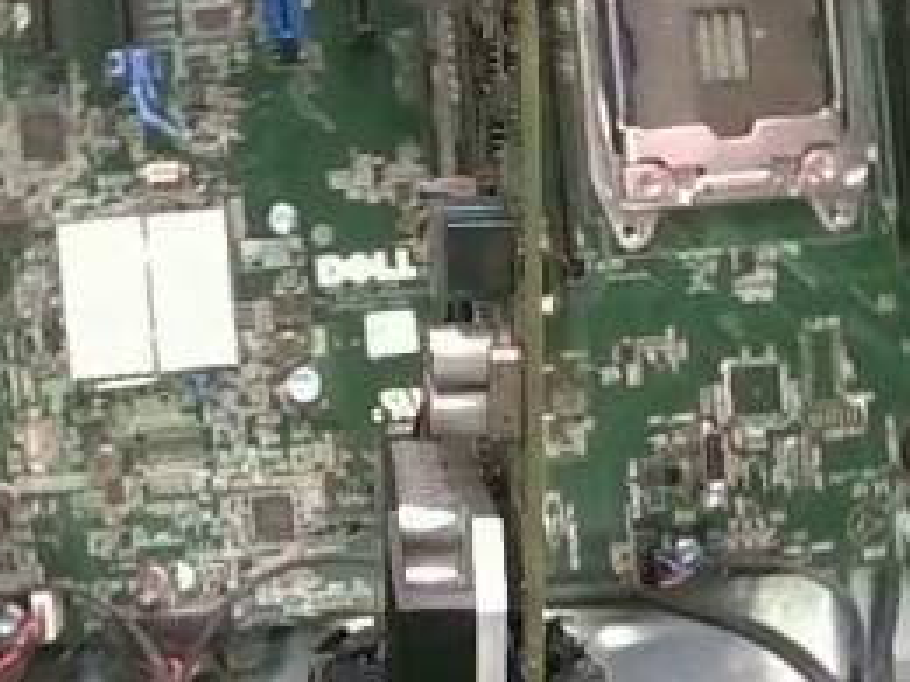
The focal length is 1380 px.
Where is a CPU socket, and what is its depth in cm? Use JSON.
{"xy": [722, 61], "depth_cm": 36.8}
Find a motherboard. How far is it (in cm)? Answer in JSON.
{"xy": [187, 85], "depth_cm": 36.6}
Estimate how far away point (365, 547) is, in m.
0.368
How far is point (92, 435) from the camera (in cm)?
36.7
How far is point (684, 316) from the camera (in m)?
0.371
